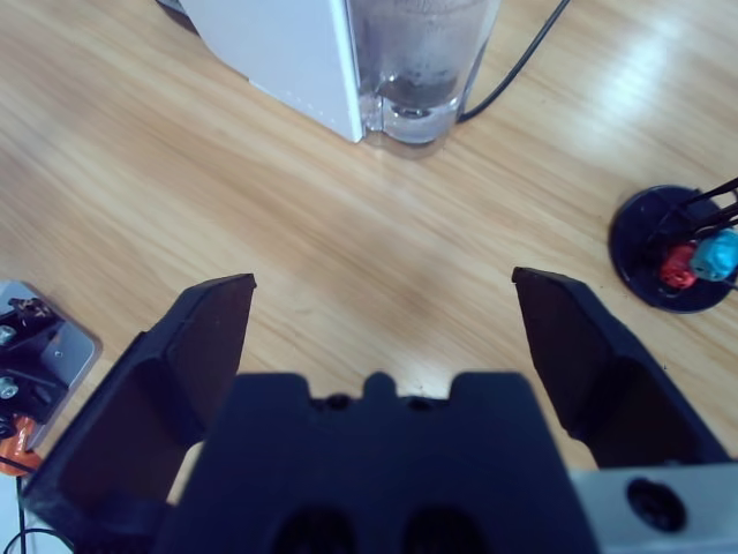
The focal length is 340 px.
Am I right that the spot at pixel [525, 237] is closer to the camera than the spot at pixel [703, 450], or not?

No

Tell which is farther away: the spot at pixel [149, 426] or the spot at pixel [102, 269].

The spot at pixel [102, 269] is more distant.

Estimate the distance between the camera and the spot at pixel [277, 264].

The spot at pixel [277, 264] sits about 29.8 cm away.

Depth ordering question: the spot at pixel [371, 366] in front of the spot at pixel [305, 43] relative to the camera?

No

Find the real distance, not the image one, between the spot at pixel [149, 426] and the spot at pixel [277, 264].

My estimate is 23.6 cm.

